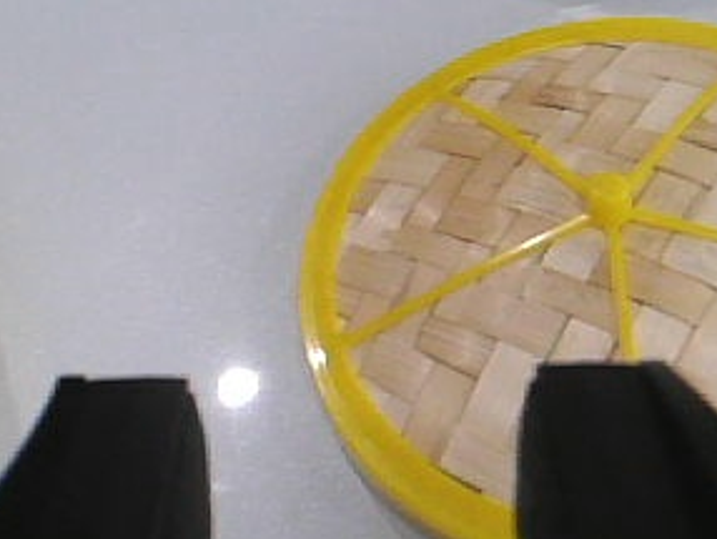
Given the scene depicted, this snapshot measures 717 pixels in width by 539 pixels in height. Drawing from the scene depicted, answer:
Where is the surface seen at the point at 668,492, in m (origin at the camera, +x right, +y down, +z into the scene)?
(0.022, 0.016, 0.091)

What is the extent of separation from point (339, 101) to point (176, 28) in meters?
0.095

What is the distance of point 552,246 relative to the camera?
406 millimetres

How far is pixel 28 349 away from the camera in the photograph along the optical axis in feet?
1.529

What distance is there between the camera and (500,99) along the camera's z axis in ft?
1.504

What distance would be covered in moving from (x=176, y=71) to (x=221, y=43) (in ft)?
0.078

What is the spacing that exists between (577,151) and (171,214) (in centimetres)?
16.4

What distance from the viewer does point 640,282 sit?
39.2 centimetres

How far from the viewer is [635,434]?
0.098 m

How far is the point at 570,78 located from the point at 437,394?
0.451 feet

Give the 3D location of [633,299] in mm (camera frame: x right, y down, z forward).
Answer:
(85, 9, 390)

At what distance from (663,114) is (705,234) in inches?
2.22

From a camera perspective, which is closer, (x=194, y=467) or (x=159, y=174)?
(x=194, y=467)

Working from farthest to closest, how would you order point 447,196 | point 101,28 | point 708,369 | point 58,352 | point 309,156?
point 101,28
point 309,156
point 58,352
point 447,196
point 708,369

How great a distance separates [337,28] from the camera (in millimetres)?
534

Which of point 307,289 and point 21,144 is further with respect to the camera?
point 21,144

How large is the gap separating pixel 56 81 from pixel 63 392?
46.7cm

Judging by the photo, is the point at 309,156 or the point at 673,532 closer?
the point at 673,532

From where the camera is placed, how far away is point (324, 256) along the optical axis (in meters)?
0.440

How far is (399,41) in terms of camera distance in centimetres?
52.2

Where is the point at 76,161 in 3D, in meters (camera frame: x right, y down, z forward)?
(-0.119, -0.045, 0.515)

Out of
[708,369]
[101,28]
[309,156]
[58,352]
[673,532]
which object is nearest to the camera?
[673,532]

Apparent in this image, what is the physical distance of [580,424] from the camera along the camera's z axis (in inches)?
3.93
